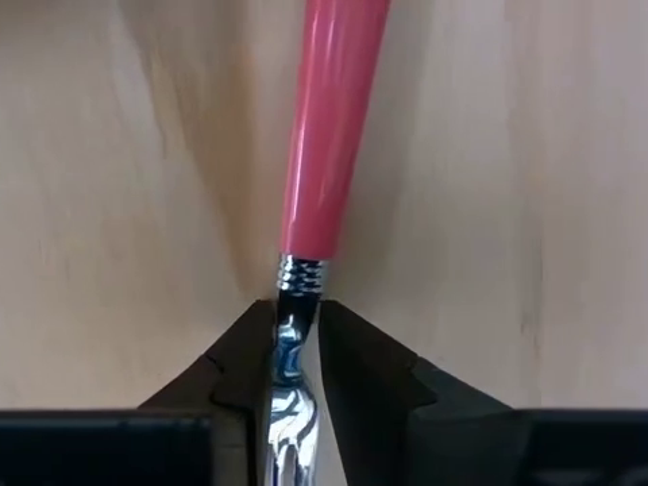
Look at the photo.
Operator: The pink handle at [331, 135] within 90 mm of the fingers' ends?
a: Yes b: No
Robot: a: Yes
